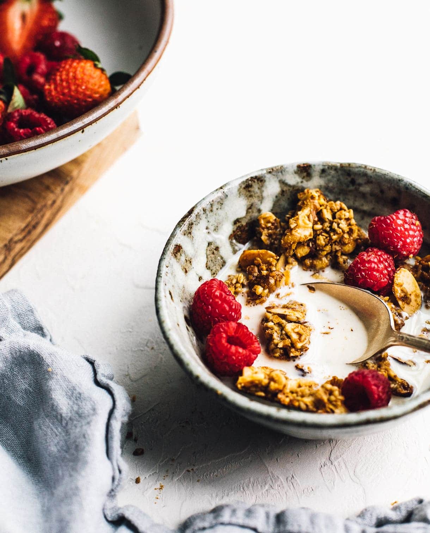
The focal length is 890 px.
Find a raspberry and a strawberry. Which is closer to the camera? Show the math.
Raspberry: pixel (397, 233), depth ≈ 36.0 cm
Strawberry: pixel (77, 85), depth ≈ 41.2 cm
Compare the depths: 36.0 < 41.2
Answer: raspberry
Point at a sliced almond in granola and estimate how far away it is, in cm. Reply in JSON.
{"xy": [406, 291], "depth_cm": 35.8}
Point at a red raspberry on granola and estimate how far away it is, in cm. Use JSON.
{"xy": [213, 306], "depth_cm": 34.4}
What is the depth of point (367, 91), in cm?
49.2
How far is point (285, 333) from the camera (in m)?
0.346
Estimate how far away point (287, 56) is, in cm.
51.8
